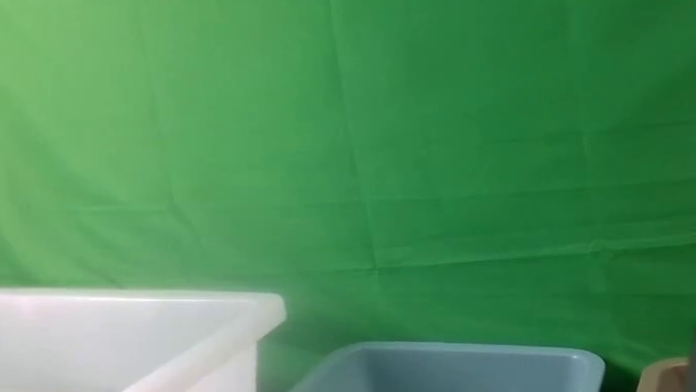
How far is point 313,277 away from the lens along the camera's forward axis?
818 millimetres

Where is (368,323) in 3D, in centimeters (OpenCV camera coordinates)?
(1.8, 10.9, 80.6)

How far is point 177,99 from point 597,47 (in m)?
0.374

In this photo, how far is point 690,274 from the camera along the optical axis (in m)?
0.678

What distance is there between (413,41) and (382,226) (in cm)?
15.8

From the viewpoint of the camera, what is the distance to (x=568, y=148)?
697 millimetres

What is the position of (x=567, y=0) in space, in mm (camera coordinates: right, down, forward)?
(163, -146, 672)

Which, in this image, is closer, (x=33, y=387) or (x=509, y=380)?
(x=509, y=380)

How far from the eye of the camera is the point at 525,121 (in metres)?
0.707

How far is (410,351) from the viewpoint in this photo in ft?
2.540

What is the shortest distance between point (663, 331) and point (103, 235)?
20.15 inches

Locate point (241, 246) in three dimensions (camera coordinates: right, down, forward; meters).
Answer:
(-0.092, 0.044, 0.842)

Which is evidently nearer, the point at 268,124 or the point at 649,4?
the point at 649,4

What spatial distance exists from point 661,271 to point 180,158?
42.8cm

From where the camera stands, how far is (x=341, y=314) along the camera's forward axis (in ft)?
2.676

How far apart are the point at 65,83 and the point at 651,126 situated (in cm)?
53.2

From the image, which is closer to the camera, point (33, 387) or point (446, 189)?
point (446, 189)

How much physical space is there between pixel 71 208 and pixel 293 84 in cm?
26.4

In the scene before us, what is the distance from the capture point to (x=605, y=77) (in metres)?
0.673

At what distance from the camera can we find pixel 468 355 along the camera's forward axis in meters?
0.753

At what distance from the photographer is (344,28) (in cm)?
75.5
